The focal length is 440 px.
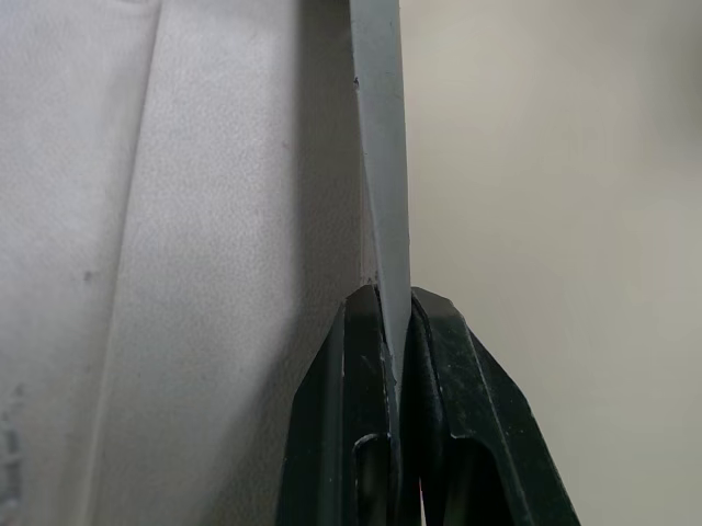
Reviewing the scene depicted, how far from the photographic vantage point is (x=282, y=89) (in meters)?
0.13

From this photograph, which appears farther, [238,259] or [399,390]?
[238,259]

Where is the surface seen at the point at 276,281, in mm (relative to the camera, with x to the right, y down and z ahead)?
(-17, 4, 101)

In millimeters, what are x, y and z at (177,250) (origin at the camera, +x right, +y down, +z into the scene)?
(-41, -4, 102)

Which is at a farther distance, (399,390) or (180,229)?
(180,229)

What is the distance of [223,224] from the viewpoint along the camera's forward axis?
0.11 meters

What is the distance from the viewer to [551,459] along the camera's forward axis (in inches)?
2.28

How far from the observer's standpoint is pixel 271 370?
0.09 metres

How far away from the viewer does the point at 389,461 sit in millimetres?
60

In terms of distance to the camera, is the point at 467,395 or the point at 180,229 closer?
the point at 467,395

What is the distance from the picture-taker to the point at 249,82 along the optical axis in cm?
12.5

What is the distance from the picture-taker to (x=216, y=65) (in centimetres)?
12.4

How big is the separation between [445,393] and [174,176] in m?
0.09

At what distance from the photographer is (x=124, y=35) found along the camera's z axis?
12.0 centimetres

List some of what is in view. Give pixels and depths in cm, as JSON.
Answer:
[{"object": "case", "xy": [166, 219], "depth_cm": 10.6}]

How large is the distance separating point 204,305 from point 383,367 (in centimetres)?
4.8

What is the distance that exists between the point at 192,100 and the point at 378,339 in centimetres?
9.2

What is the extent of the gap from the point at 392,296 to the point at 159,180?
0.07 metres
